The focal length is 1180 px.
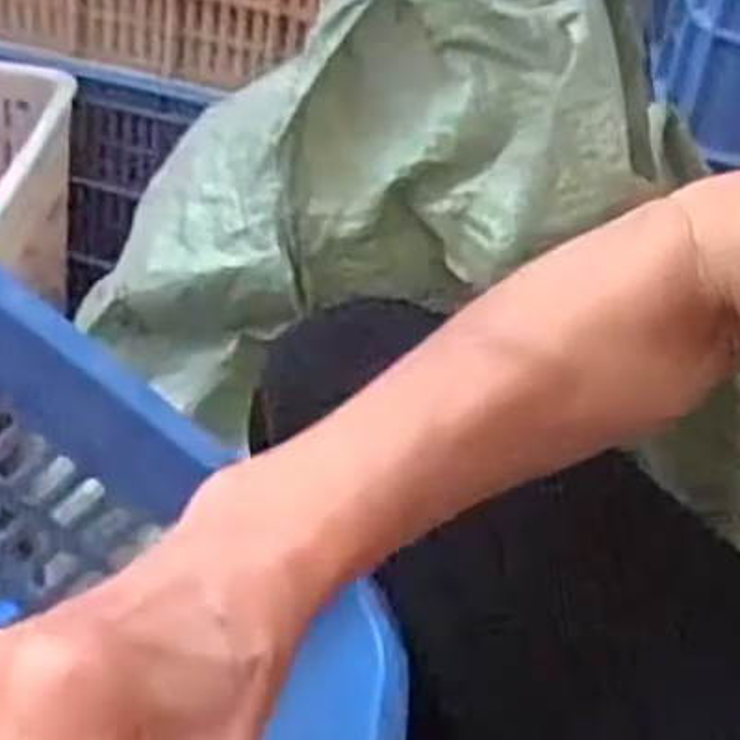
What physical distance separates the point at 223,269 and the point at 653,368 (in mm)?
277

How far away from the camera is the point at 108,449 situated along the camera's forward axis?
474 mm

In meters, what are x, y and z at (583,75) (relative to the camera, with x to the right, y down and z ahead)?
(0.084, -0.116, 0.457)

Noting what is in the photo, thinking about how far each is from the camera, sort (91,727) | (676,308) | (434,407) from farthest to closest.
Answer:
(676,308) → (434,407) → (91,727)

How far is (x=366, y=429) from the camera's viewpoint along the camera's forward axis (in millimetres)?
355

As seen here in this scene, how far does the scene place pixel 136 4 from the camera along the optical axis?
1.141 meters

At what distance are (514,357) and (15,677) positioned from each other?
0.183 metres

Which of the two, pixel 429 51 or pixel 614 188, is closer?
pixel 614 188

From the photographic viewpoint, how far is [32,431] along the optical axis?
472 mm

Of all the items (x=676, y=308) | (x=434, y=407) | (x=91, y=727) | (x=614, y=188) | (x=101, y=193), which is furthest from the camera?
(x=101, y=193)

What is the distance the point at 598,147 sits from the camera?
45.6cm

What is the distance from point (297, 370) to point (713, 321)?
22.9cm

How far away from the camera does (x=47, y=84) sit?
113.3cm

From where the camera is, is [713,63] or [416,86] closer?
[416,86]

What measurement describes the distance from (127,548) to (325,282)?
0.520 feet

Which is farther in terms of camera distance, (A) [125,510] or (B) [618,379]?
(A) [125,510]

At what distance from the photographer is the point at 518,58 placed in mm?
517

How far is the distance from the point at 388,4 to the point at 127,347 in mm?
265

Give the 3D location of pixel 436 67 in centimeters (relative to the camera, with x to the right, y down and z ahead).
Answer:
(3.1, -13.9, 53.1)

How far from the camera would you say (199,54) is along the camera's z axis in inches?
46.63

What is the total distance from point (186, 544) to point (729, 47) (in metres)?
0.670

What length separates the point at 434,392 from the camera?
0.361 metres

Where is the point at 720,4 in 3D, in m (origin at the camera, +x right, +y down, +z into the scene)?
(0.249, -0.259, 0.823)
